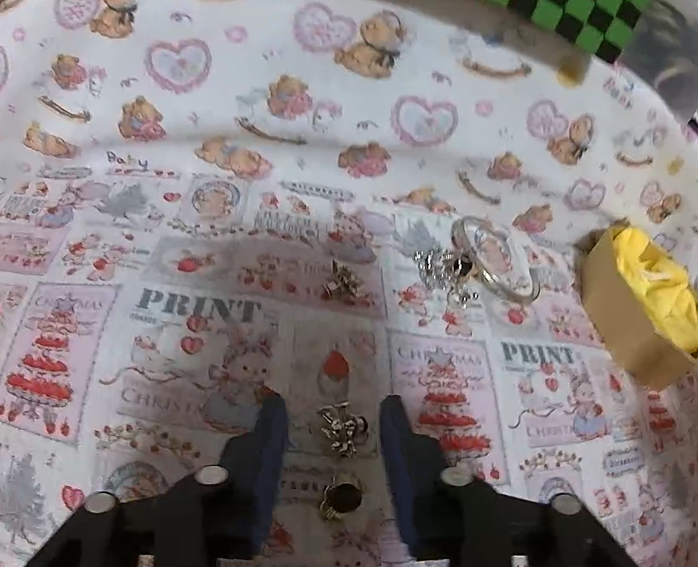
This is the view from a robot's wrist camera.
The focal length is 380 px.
Q: Find a printed cloth. Give the pixel, then the depth in inches.
A: (24, 327), 5 in
Q: Find the depth of the point at (599, 82). Report lengths in inches.
A: 6 in.
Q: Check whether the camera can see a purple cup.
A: No.
Q: i need the depth for the point at (323, 531)
Report lengths in inches.
A: 4 in.
Q: Along the viewing direction, how far away is the small silver earring at (342, 430)? Report lengths in inches.
A: 5 in.
